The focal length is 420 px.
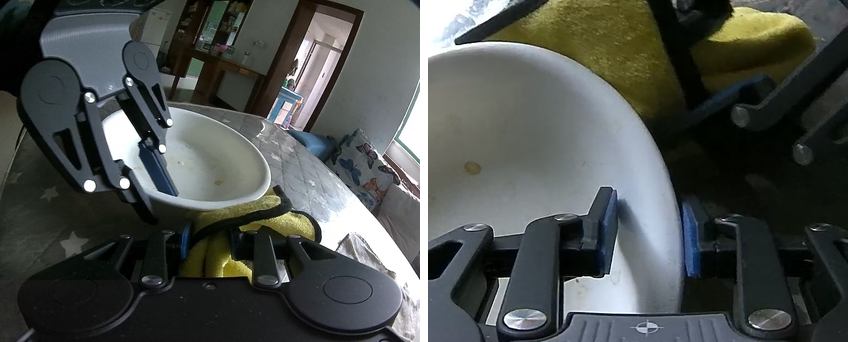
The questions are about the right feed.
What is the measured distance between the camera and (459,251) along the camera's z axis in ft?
0.281

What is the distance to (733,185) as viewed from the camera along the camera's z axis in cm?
19.4

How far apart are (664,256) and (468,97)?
13.0 centimetres

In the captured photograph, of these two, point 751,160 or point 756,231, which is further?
point 751,160

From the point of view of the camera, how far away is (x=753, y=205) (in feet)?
0.615

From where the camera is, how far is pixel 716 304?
6.56 inches

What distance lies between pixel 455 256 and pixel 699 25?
0.127 metres

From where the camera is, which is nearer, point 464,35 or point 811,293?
point 811,293

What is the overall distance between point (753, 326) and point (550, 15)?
0.161 metres

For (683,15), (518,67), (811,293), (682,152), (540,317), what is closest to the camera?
(540,317)

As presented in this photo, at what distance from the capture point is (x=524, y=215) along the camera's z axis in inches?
7.49

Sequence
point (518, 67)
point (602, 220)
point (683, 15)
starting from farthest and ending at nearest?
point (518, 67)
point (683, 15)
point (602, 220)

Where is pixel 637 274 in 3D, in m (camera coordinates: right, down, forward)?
(0.000, 0.036, 0.141)

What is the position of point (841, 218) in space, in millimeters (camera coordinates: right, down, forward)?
(93, 25, 176)

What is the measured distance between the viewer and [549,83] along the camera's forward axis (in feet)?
0.584

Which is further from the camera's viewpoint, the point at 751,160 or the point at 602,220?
the point at 751,160

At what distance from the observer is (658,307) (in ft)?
0.414

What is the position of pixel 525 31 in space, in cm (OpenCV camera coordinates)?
(-5.4, -6.5, 18.7)

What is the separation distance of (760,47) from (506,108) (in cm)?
12.2

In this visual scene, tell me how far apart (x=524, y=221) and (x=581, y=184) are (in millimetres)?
35

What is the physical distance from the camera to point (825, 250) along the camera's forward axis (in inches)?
3.42

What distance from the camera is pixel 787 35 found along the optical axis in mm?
160

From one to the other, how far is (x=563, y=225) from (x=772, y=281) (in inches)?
2.27
